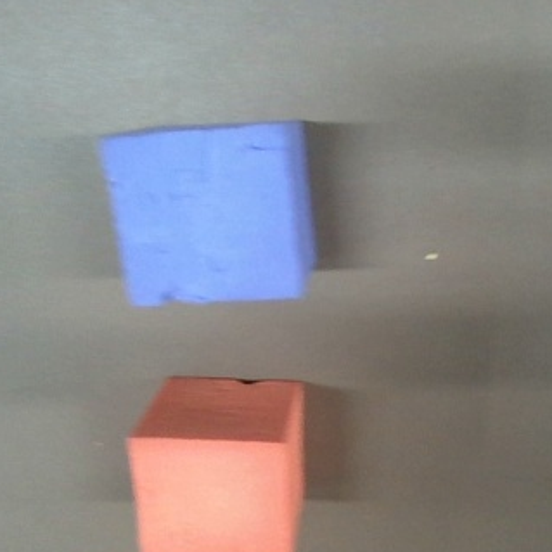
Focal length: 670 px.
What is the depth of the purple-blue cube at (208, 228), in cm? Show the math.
True size: about 5.8 cm
Endpoints: (203, 126), (213, 299)
Apparent size = sqrt((213 - 203)^2 + (299 - 126)^2) = 173 px
Depth = focal length * true size / apparent size = 670 * 5.8 / 173 = 22.5 cm
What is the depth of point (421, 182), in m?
0.280
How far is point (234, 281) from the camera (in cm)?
23.5
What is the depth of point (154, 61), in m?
0.263
